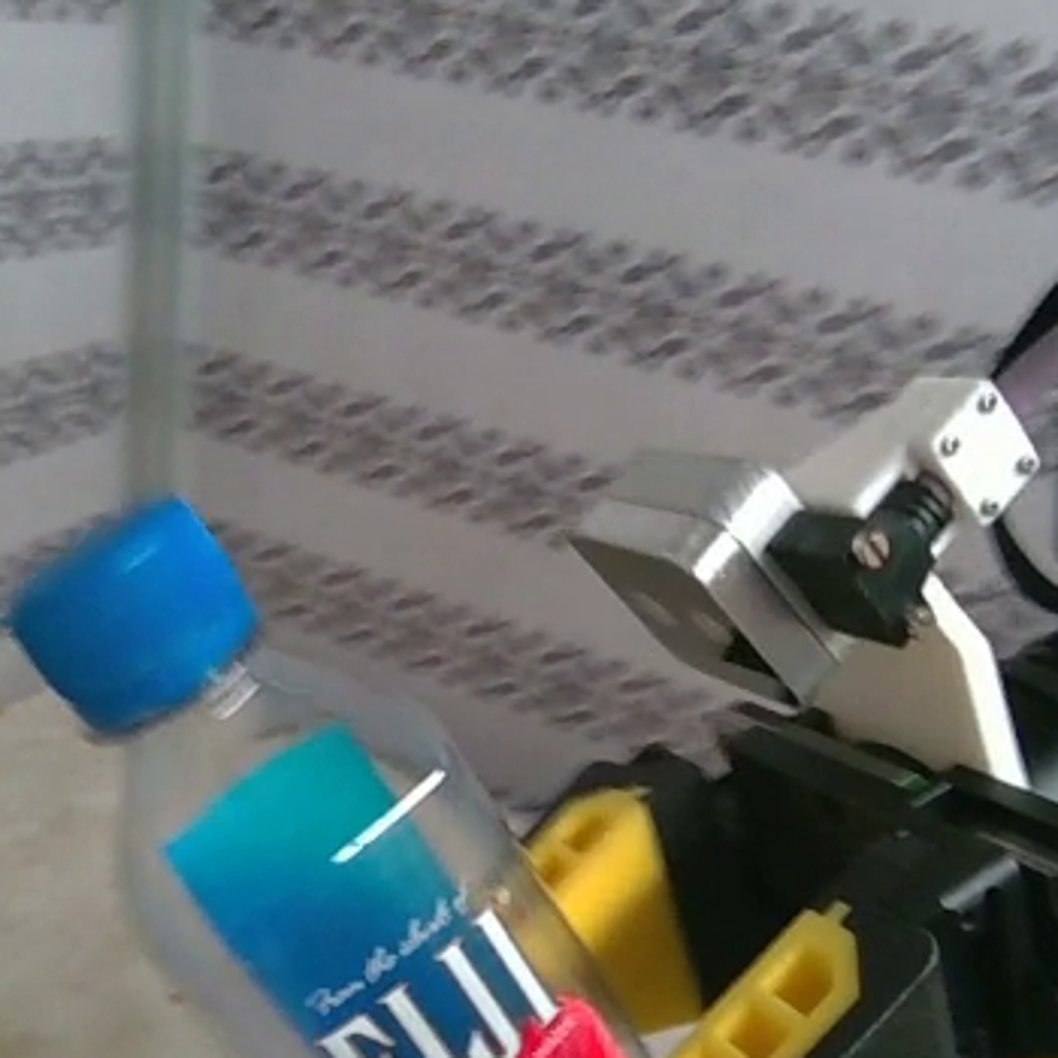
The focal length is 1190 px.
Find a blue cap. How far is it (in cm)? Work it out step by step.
Pixel: (140, 612)
Opposite edges: (48, 685), (226, 554)
Span in the image = sqrt((226 - 48)^2 + (685 - 554)^2) = 221 px
True span ≈ 3.0 cm
Depth = focal length * true span / span in the image = 1190 * 3.0 / 221 = 16.2 cm
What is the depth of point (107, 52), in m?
0.744
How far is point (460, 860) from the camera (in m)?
0.176
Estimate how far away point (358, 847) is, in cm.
16.6
